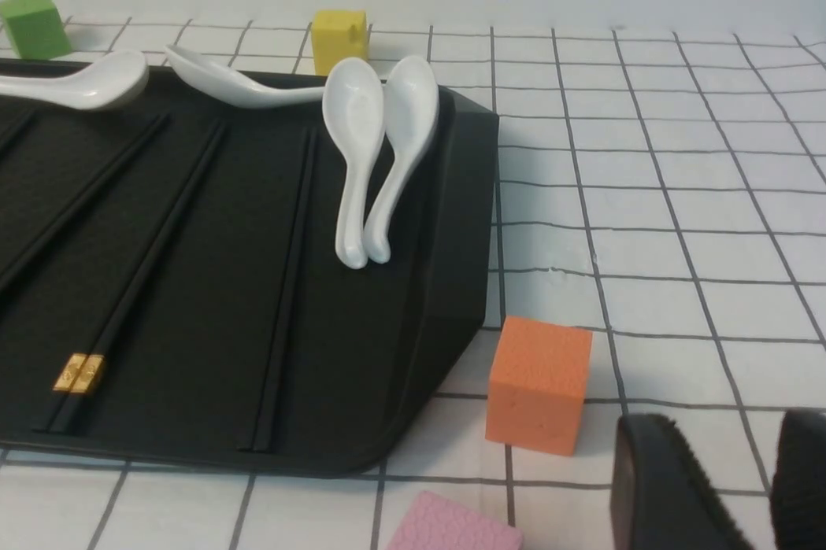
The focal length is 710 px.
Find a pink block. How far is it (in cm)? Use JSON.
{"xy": [454, 536], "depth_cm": 23.0}
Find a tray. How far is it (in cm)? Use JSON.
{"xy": [454, 237], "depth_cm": 35.6}
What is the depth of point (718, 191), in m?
0.437
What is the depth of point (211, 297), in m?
0.362
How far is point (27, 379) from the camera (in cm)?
32.1
